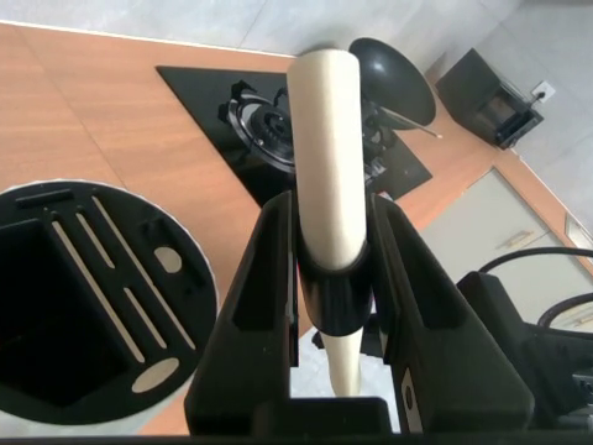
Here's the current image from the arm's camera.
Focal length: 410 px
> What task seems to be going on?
Handling a kitchen knife
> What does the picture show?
A robot gripper holds a pale-handled object above a kitchen counter with a gas stove, a dark pan and a round black holder with slots.
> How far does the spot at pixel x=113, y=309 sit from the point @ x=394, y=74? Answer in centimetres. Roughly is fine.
Somewhere around 98 cm.
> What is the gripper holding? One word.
Knife
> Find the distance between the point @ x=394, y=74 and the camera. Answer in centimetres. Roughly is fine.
I'd say 102 cm.
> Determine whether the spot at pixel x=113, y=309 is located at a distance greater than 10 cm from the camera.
Yes
